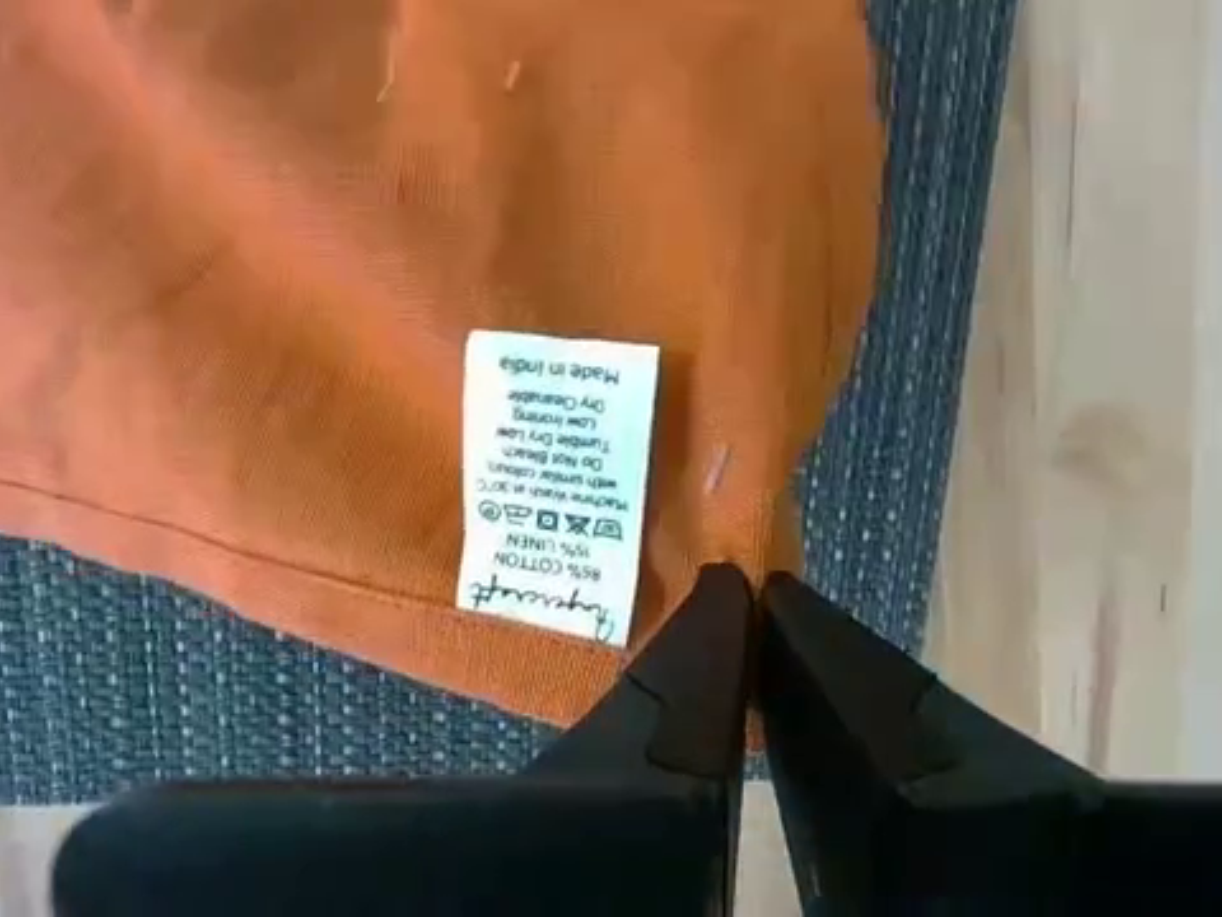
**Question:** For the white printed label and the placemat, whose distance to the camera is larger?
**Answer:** the placemat

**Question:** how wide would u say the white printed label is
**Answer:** 35 millimetres

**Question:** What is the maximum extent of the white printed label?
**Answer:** 57 millimetres

